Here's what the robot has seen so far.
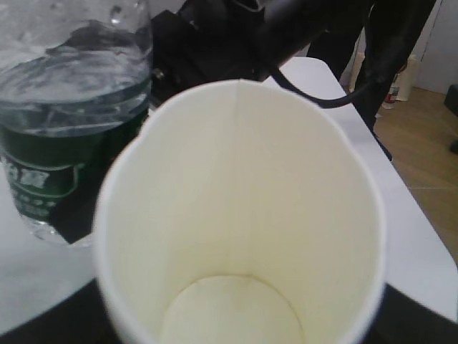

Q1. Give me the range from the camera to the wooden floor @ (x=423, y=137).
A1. It's about 1750 mm away.

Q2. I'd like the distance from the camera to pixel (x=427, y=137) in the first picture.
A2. Roughly 1750 mm from the viewpoint.

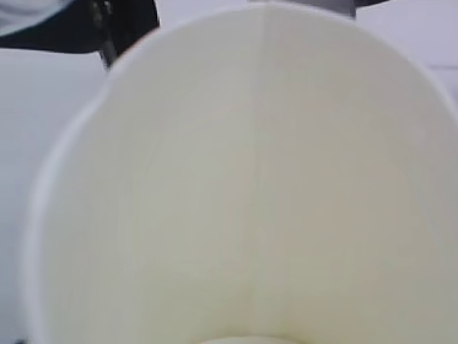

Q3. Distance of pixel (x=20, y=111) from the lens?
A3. Close to 365 mm.

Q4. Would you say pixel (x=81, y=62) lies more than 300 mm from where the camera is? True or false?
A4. true

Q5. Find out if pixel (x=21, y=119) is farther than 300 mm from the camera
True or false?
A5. true

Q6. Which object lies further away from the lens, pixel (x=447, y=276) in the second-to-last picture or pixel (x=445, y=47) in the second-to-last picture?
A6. That would be pixel (x=445, y=47) in the second-to-last picture.

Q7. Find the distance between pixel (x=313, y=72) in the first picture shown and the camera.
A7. Roughly 485 mm from the viewpoint.

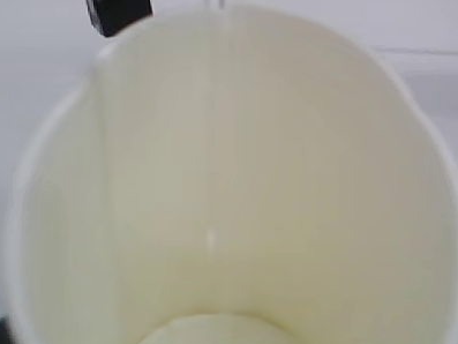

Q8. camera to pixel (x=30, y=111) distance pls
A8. Roughly 336 mm from the viewpoint.

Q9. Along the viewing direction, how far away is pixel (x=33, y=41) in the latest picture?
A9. Around 411 mm.

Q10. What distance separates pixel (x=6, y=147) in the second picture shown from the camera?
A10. It's roughly 335 mm from the lens.

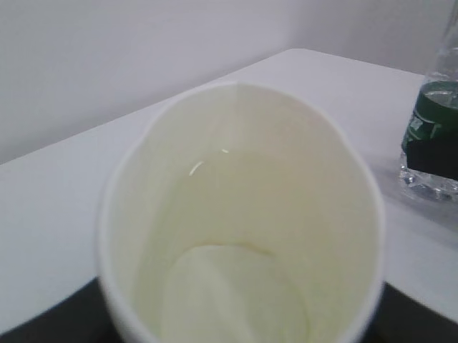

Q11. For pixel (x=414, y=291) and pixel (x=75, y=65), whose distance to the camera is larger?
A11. Pixel (x=75, y=65), by depth.

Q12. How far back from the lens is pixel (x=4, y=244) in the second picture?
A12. Looks like 273 mm.

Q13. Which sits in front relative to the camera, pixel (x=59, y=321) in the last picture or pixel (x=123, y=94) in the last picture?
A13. Closer: pixel (x=59, y=321) in the last picture

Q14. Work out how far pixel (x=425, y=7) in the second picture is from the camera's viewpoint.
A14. Estimated at 456 mm.

